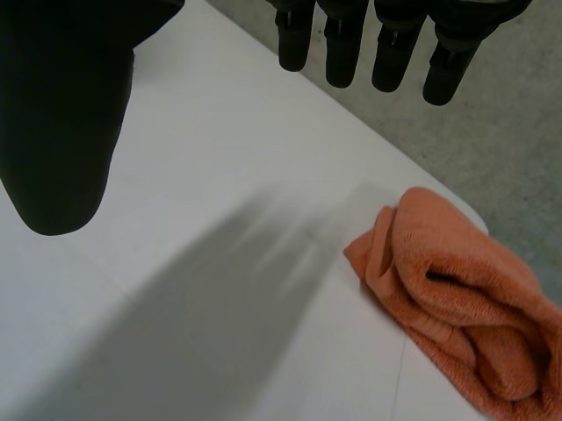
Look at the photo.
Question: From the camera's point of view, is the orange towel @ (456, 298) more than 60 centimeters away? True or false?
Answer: False.

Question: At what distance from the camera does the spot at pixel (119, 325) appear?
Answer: The camera depth at the spot at pixel (119, 325) is 18.7 centimeters.

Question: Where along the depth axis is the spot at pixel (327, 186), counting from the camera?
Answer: The camera is separated from the spot at pixel (327, 186) by 39.2 centimeters.

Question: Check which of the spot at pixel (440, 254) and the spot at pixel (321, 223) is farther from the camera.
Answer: For the spot at pixel (440, 254) versus the spot at pixel (321, 223), the deeper object is the spot at pixel (321, 223).

